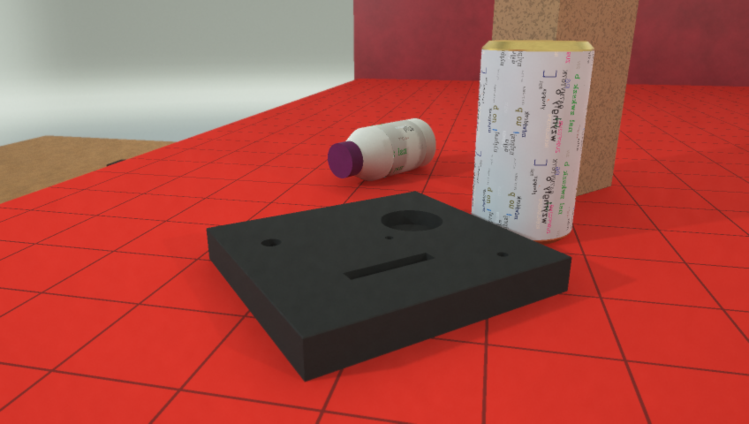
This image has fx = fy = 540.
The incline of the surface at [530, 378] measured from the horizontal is 0°.
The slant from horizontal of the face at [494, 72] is 90°.
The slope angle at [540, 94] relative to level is 90°.
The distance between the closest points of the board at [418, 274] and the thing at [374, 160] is 7.9 cm.
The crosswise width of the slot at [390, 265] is 0.8 cm.
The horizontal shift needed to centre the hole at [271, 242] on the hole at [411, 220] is 8.6 cm.
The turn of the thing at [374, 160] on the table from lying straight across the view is 47°.
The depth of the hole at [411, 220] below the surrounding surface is 1.0 cm.
